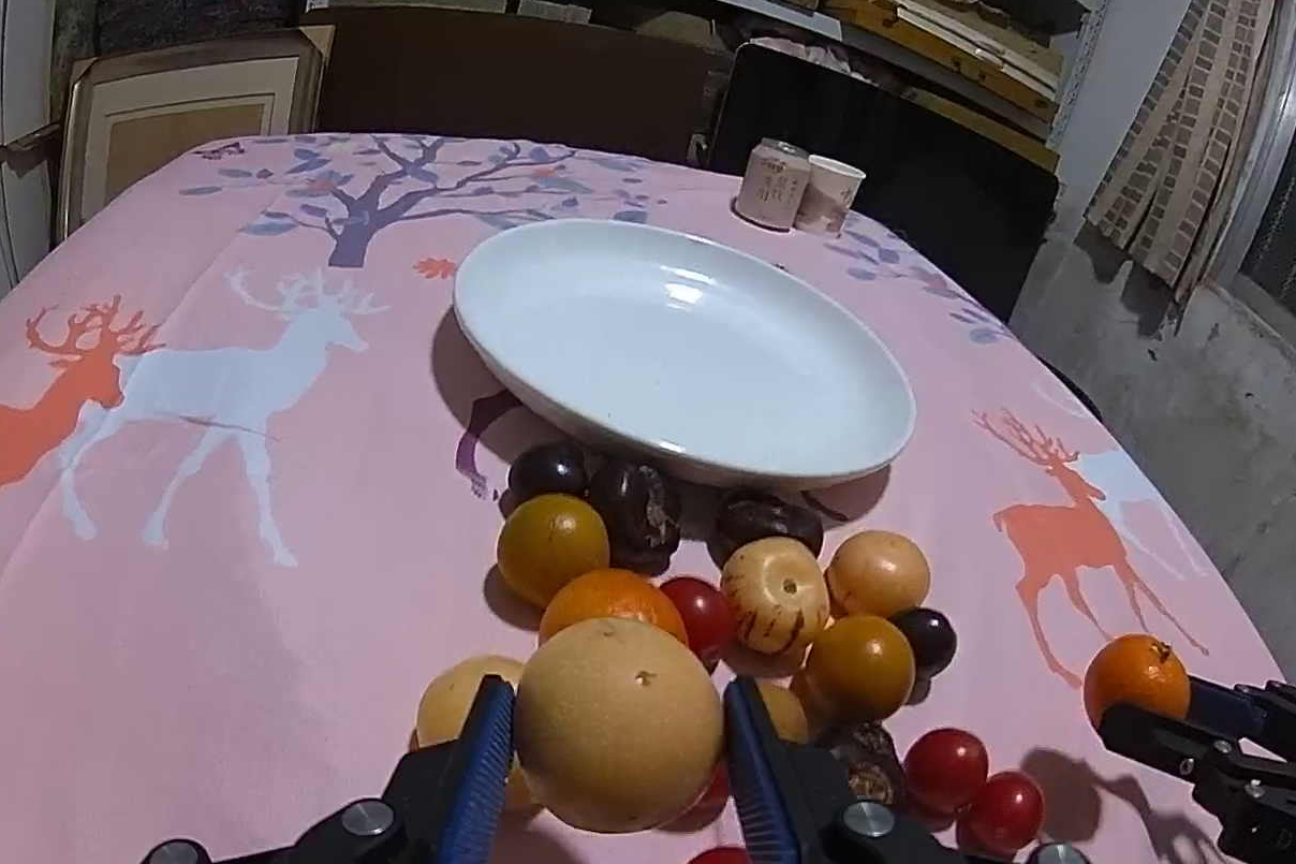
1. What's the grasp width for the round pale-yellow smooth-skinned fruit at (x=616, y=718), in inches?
1.4 in
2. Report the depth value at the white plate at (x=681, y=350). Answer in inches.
14.4 in
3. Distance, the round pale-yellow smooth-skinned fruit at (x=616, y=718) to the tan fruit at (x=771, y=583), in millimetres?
129 mm
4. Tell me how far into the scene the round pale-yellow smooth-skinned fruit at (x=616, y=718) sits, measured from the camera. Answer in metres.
0.100 m
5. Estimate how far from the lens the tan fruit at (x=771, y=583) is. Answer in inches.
8.6 in
